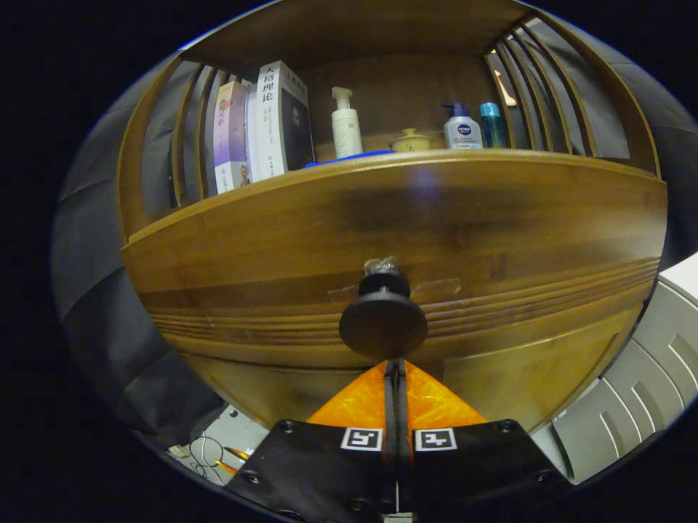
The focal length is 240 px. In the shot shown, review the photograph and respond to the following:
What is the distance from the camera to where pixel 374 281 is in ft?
0.392

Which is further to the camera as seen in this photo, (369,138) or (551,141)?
(369,138)

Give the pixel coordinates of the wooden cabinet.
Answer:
[532,378]

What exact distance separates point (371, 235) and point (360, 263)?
19mm

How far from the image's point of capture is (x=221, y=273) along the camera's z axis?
0.479 feet

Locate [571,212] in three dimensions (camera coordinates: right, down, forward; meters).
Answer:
(0.123, -0.035, 0.088)

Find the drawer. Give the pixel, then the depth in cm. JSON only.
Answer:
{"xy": [394, 232], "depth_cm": 11.7}

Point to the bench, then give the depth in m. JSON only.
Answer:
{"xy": [438, 154], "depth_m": 0.098}

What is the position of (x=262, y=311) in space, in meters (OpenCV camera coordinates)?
(-0.062, 0.038, 0.155)

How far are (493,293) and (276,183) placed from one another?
143mm

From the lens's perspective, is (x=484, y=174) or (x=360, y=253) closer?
(x=484, y=174)

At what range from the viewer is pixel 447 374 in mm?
148

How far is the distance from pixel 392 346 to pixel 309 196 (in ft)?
0.303

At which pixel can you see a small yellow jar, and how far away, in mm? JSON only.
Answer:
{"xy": [410, 141], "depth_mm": 312}

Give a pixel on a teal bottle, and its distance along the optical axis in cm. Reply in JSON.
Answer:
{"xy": [491, 125], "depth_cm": 28.1}

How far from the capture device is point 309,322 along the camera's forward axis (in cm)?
15.1

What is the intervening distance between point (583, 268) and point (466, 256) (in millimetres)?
93

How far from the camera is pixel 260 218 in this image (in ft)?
0.407

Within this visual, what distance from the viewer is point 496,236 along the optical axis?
0.348 ft

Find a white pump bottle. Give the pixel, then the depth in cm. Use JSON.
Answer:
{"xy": [346, 125], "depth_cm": 31.1}

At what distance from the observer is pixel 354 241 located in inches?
4.81

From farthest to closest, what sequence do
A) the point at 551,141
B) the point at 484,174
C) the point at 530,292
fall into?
the point at 551,141, the point at 530,292, the point at 484,174

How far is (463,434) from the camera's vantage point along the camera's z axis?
0.052 meters
